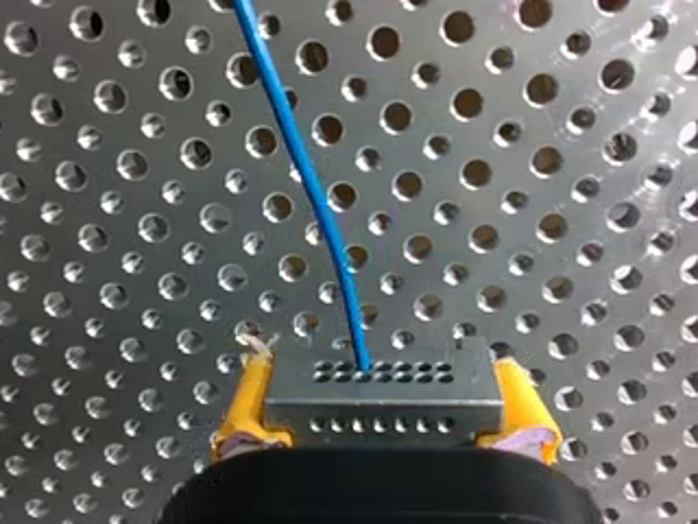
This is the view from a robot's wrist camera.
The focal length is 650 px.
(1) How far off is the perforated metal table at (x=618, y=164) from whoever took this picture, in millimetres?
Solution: 185 mm.
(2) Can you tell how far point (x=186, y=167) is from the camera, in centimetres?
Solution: 19.9 cm.
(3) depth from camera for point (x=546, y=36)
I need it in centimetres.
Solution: 17.5 cm.
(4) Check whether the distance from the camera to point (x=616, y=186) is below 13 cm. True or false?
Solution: False.
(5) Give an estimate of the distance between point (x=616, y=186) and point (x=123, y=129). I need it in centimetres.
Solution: 14.4 cm.
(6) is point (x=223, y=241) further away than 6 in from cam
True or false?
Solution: True.
